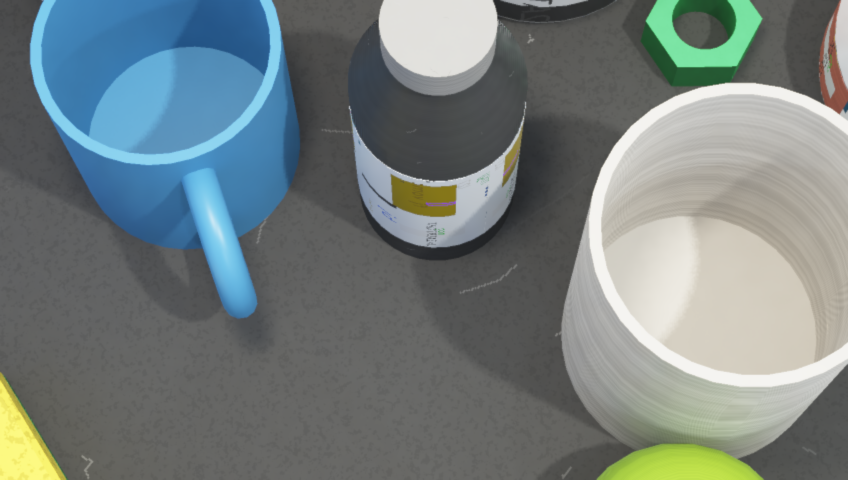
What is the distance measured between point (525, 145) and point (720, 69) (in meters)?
0.066

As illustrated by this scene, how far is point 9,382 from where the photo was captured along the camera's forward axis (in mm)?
593

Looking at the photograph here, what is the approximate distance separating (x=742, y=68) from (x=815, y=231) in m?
0.081

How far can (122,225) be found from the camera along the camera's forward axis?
60.1 centimetres

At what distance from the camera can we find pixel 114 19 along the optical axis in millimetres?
583

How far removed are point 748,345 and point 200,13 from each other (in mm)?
198

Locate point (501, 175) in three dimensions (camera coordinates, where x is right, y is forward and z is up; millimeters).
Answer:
(22, 549, 18)

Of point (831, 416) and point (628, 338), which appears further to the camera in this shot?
point (831, 416)

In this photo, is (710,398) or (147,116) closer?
(710,398)

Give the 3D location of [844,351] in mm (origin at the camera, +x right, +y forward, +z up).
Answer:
(106, 481, -28)

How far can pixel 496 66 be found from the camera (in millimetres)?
503

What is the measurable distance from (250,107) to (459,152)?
0.204 ft

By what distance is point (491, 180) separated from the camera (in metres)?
0.544

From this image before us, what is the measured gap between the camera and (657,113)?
19.69 inches

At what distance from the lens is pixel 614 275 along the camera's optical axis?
0.598 meters

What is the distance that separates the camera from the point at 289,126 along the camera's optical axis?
57.8 cm

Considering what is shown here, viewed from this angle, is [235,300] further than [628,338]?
Yes
